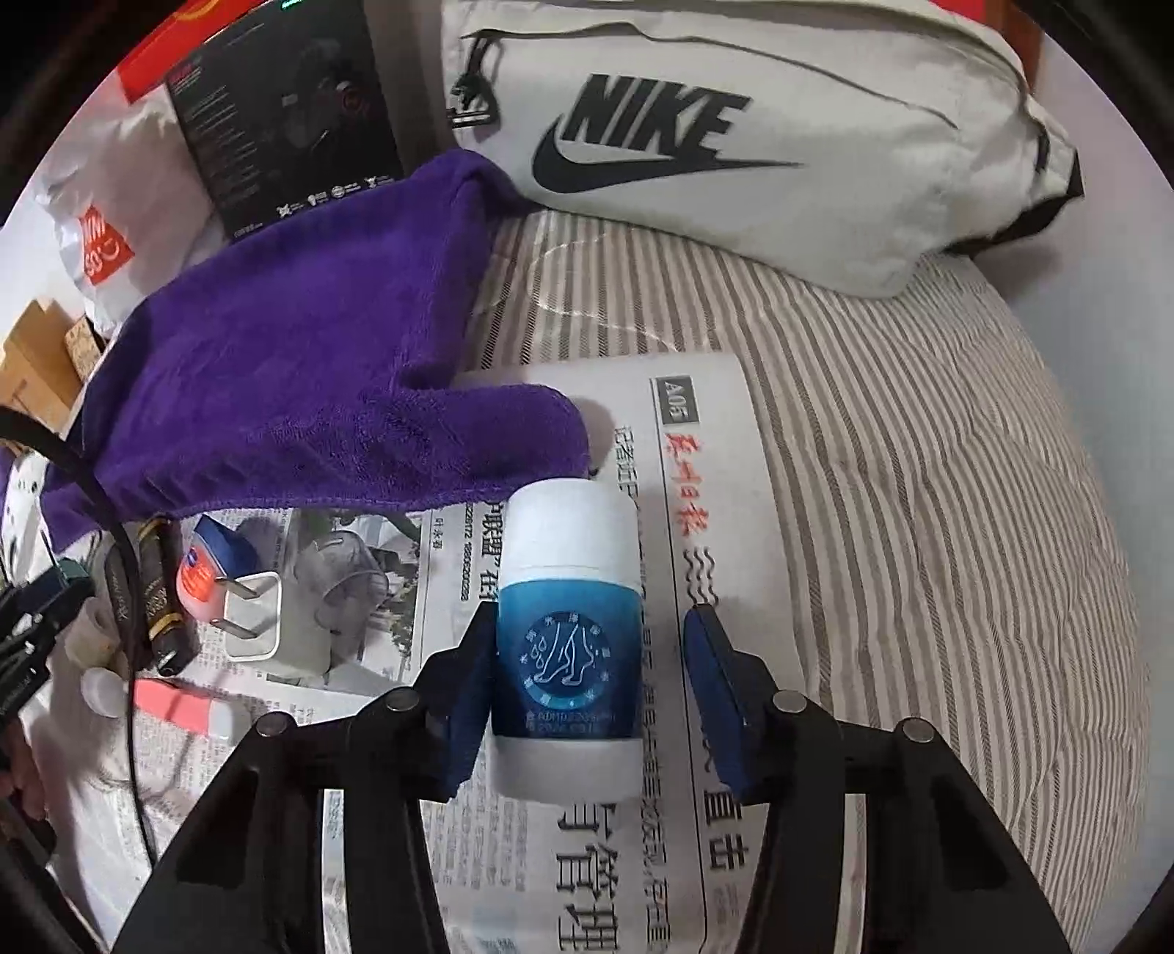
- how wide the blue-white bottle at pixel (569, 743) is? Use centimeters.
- Roughly 3.3 centimeters
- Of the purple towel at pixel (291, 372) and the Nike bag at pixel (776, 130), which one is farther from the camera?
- The purple towel
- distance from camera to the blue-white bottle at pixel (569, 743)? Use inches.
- Roughly 3.4 inches
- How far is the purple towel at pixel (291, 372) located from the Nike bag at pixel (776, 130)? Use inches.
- Roughly 10.1 inches
